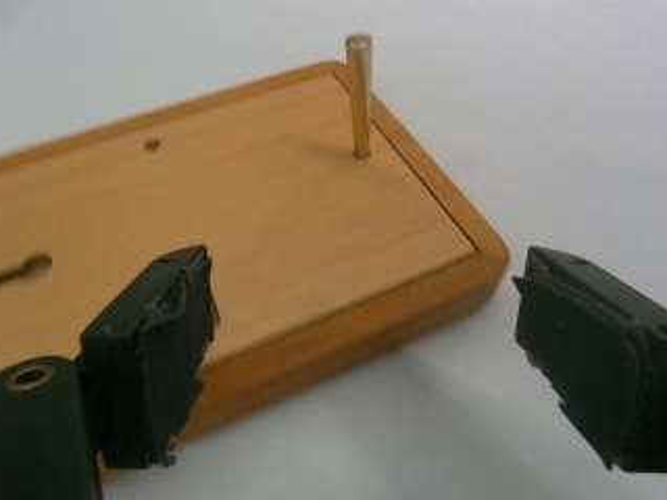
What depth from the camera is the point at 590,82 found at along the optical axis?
21.7 centimetres

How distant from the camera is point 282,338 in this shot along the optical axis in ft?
0.404

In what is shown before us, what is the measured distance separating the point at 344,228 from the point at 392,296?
2.8 centimetres

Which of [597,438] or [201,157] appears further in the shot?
[201,157]

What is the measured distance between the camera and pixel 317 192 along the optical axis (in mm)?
153

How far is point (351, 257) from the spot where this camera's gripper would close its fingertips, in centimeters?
2.6

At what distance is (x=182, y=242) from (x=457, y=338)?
0.092 metres

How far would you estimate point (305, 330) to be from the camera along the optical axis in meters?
0.125

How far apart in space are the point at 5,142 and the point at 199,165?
0.113 m

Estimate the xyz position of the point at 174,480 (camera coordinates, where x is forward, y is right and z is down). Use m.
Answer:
(0.121, -0.043, 0.062)

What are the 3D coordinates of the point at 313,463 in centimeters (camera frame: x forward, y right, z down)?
(12.3, -0.5, 5.8)

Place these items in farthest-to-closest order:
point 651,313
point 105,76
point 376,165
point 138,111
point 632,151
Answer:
point 105,76
point 138,111
point 632,151
point 376,165
point 651,313

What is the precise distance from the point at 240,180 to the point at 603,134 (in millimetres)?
156

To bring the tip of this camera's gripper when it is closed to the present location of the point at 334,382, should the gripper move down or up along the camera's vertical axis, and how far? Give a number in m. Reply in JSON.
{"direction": "down", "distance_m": 0.033}

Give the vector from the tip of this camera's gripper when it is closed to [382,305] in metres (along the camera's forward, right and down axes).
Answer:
(0.016, 0.007, 0.009)

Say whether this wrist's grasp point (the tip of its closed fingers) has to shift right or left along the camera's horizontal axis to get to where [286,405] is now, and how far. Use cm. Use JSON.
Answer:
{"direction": "left", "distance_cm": 2.1}

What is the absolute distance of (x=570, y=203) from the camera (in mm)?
174

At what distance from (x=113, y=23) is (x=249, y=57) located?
9.7 cm

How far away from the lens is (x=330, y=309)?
128 mm

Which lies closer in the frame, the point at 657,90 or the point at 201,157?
the point at 201,157

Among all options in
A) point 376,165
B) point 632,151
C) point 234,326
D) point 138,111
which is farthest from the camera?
point 138,111

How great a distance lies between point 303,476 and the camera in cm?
12.1

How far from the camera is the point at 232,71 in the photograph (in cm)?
22.9

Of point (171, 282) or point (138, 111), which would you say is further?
point (138, 111)

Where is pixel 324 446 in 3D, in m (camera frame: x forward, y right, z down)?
(0.125, -0.003, 0.054)

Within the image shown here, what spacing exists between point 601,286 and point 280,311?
79 millimetres

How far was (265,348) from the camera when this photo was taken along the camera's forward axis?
121 millimetres
